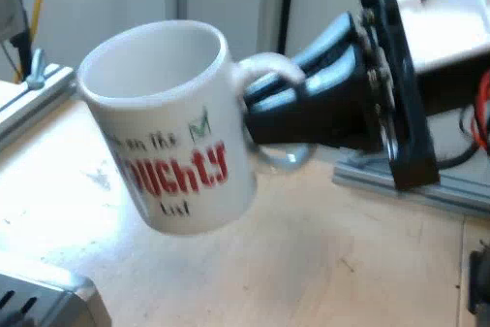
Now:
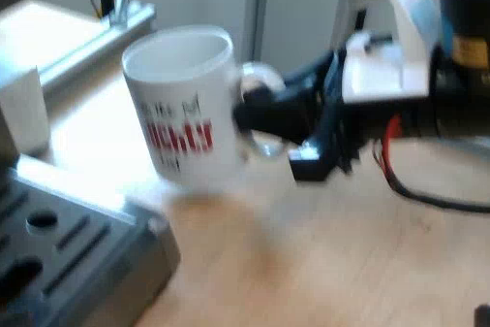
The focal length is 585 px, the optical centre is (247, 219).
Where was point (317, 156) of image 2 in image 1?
moved
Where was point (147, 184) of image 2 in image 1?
[73, 251]
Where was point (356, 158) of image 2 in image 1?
moved
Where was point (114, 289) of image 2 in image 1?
out of view
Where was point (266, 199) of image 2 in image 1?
[196, 253]
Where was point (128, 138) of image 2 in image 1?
[52, 201]
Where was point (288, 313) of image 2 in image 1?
out of view
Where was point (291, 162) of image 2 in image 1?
moved
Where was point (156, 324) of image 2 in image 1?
out of view
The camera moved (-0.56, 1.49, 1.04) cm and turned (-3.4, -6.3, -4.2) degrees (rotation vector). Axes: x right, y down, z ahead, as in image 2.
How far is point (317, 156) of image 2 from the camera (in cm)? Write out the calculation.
In image 1: it moved, so can't triangulate
Depth ≈ 32.4 cm
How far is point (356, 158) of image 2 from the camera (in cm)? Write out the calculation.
In image 1: it moved, so can't triangulate
Depth ≈ 37.7 cm
